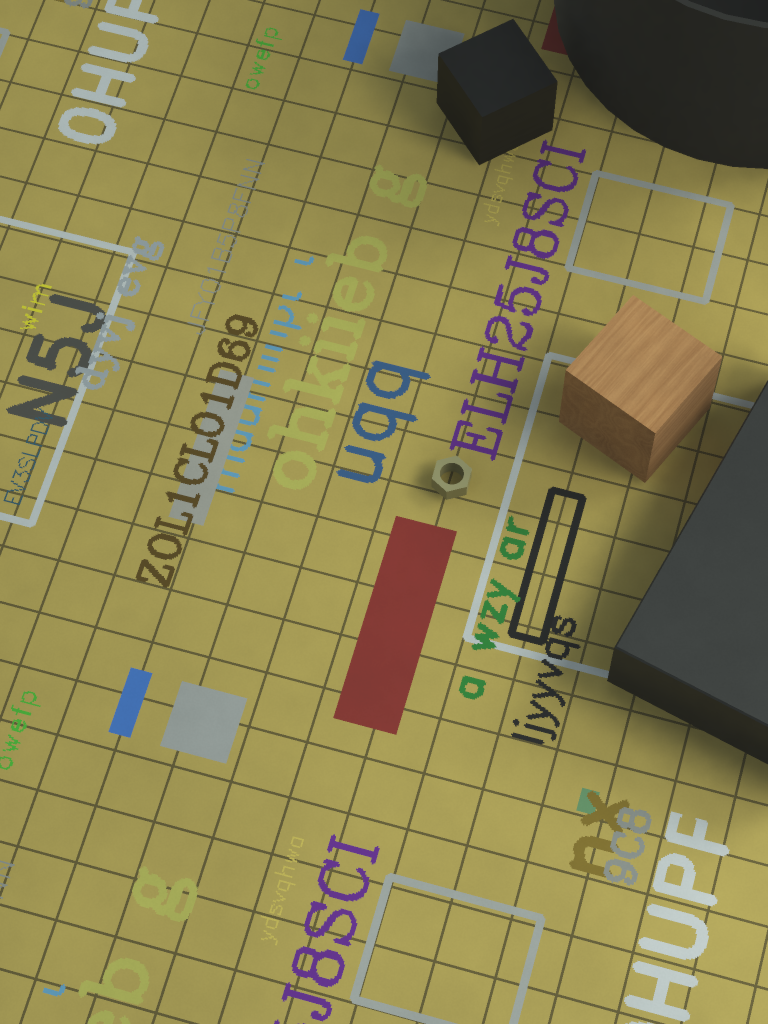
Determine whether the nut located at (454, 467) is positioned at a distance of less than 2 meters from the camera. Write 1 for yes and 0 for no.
1

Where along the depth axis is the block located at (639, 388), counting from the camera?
1.16 meters

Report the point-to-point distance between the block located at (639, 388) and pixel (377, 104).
0.22 meters

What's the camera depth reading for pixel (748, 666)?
1.11 meters

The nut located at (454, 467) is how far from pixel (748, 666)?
0.17 meters

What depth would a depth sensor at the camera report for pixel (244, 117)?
1.28 meters

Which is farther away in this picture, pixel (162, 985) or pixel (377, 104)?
Pixel (377, 104)

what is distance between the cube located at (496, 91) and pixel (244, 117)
0.13 meters

